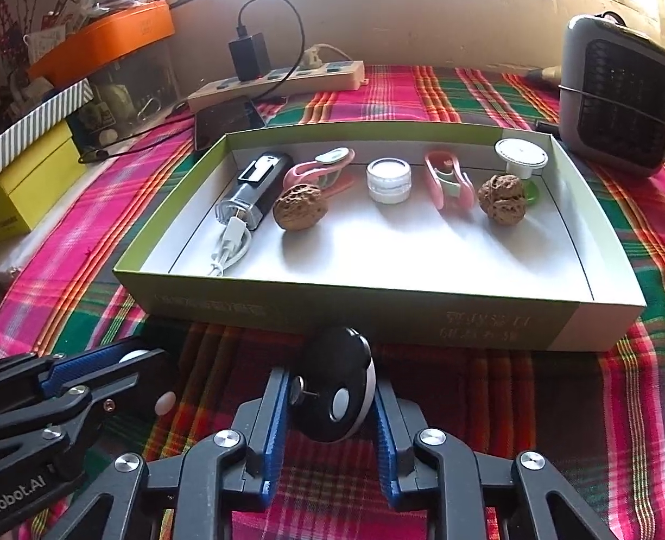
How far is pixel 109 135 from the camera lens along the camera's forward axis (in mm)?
437

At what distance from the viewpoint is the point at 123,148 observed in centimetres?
39.4

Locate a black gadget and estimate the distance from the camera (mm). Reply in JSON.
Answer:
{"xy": [335, 388], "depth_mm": 98}

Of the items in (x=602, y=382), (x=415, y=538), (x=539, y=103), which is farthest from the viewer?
(x=539, y=103)

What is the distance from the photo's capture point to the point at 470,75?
40.6 cm

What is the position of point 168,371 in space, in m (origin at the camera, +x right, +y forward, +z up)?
(-0.070, 0.126, -0.043)

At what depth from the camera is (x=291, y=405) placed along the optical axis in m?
0.103

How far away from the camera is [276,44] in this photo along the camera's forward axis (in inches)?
18.93

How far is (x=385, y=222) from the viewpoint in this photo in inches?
7.38

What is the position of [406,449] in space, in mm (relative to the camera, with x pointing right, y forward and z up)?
(19, 72, -44)

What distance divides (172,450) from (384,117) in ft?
1.007

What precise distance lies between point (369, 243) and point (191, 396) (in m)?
0.118

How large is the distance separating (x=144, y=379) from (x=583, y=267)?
220 millimetres

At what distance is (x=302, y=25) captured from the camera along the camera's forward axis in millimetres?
454

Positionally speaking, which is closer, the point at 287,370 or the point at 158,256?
the point at 287,370

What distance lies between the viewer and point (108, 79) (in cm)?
37.8

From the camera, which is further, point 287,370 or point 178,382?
point 178,382

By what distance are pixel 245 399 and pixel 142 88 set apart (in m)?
0.572
